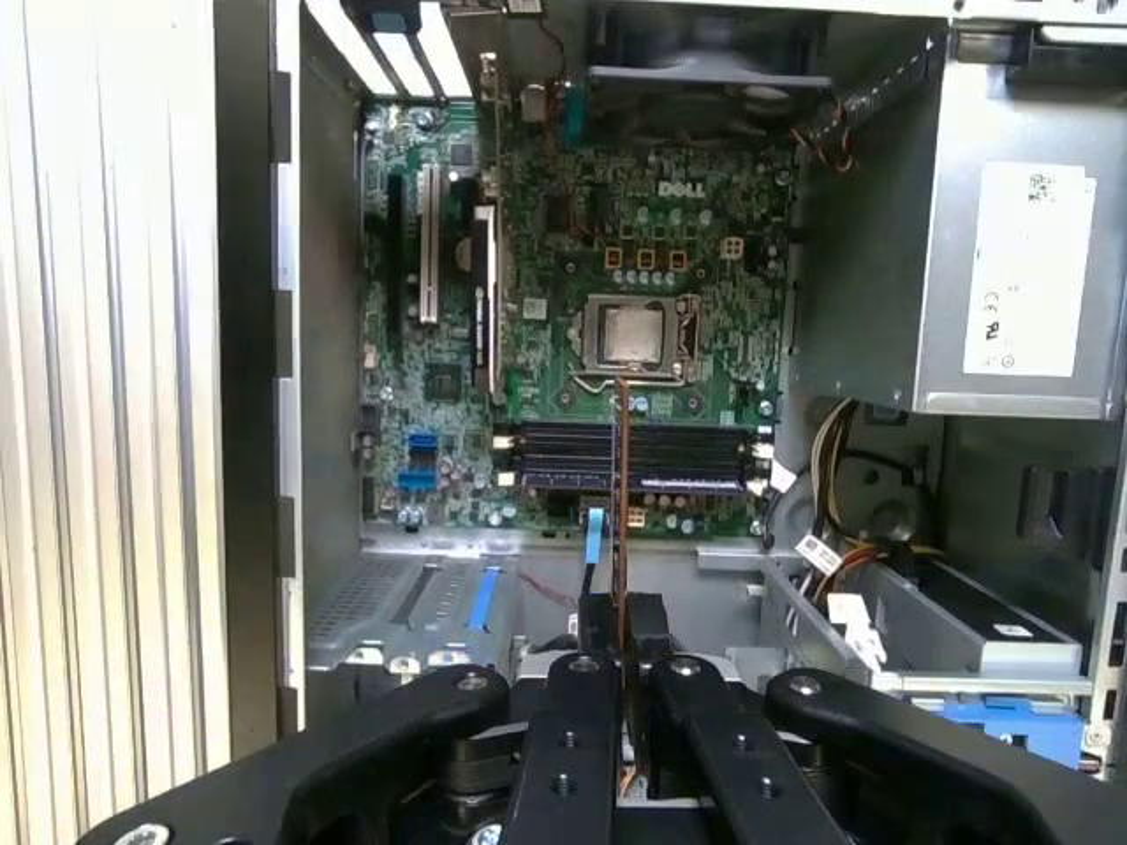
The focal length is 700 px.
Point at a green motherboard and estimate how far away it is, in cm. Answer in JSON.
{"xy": [643, 254], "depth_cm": 39.5}
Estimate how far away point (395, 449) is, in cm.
41.3
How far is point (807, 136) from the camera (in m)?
0.361
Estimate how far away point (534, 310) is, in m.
0.404
